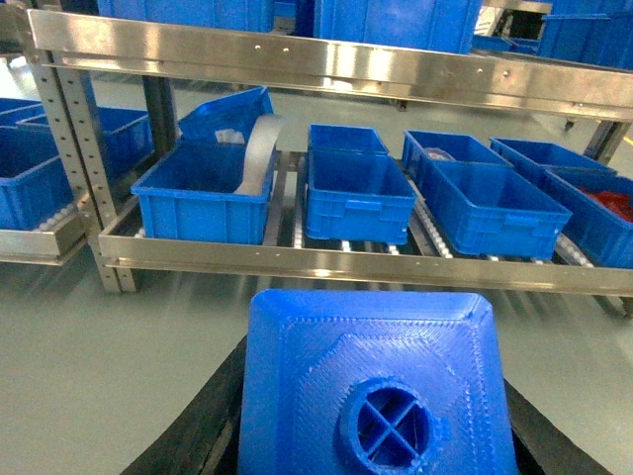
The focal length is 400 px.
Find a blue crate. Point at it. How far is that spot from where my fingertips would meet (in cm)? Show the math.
Where the fingertips would meet: pixel (359, 336), depth ≈ 10.0 cm
Blue crate: pixel (341, 361), depth ≈ 6.4 cm
Ahead = object depth - fingertip depth = 6.4 - 10.0 = -3.6 cm
Right of the fingertips ≈ -0.6 cm
Down from the fingertips ≈ -0.4 cm
Distance = sqrt(ahead^2 + right^2 + down^2) = sqrt((-3.6)^2 + (-0.6)^2 + (-0.4)^2) = 3.7 cm
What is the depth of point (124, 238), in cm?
110.7
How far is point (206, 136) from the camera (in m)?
1.508
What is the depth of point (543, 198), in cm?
132.9
